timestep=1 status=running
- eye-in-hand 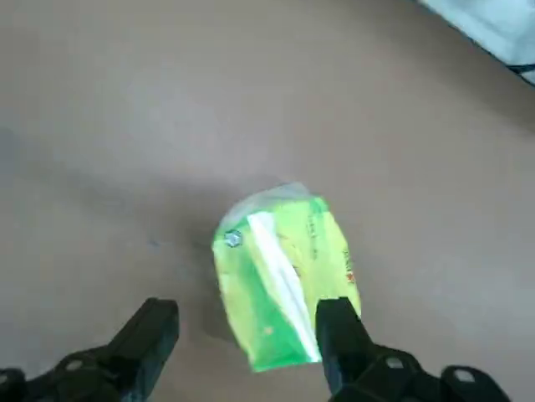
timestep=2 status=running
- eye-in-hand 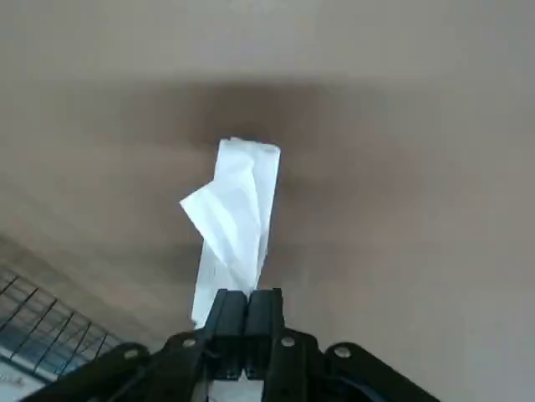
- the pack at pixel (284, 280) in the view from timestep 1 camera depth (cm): 25
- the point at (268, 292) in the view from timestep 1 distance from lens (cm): 25
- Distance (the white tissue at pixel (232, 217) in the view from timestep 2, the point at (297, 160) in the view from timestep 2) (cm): 5
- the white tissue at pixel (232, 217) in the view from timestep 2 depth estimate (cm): 16
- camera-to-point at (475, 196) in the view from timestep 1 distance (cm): 33
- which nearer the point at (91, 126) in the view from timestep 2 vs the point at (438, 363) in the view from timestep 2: point at (91, 126) in the view from timestep 2
